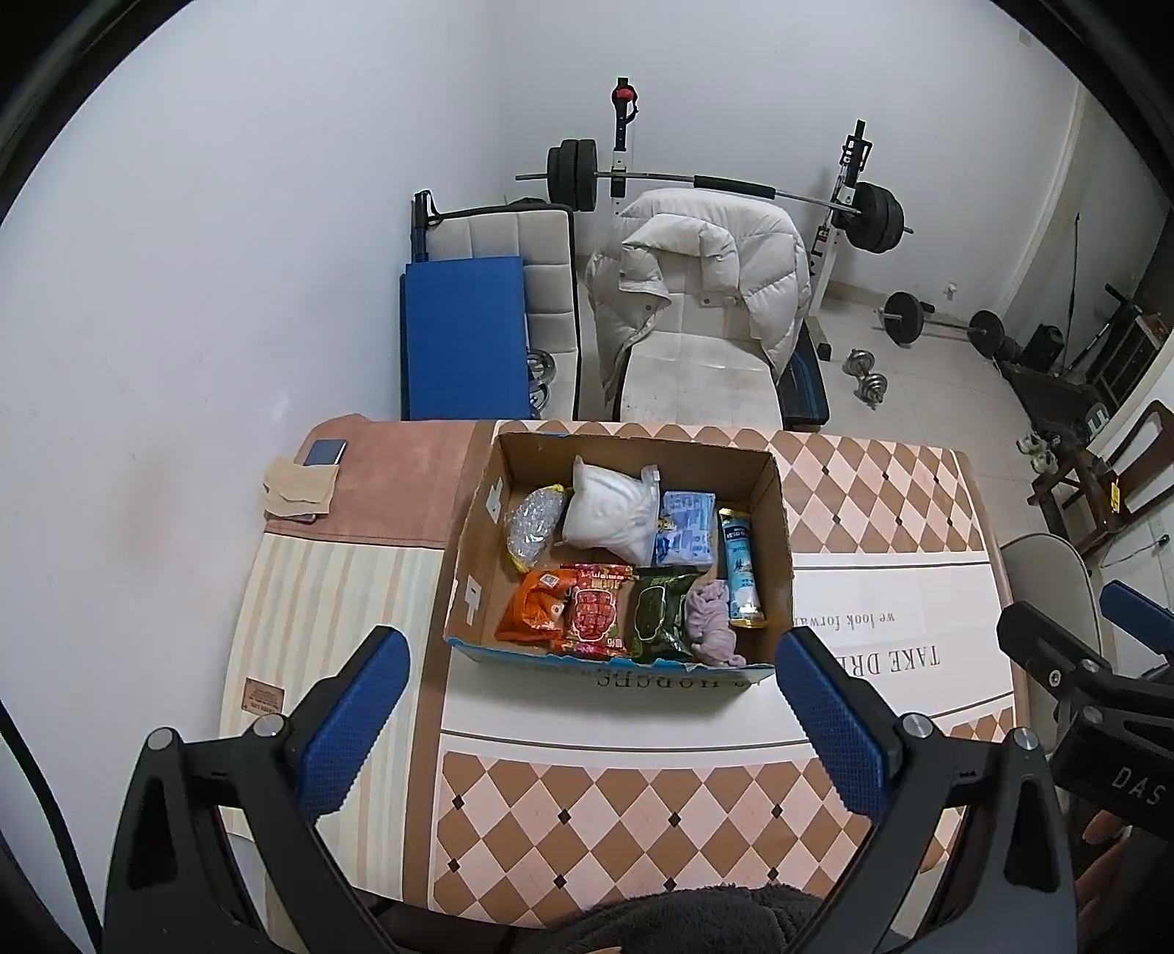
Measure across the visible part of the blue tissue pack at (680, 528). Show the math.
Actual span ≈ 7.0 cm
Edges: (657, 528), (714, 529)
Span in pixels = √((714 − 657)² + (529 − 528)²) = 57 px
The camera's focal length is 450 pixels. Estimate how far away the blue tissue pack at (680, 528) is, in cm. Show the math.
Depth = focal length × actual span / span in pixels = 450 × 7.0 / 57 = 55.3 cm
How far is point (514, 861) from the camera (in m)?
0.36
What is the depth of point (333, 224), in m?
0.61
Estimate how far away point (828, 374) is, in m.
1.74
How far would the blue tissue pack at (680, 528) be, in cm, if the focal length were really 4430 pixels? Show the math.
Depth = focal length × actual span / span in pixels = 4430 × 7.0 / 57 = 544.0 cm
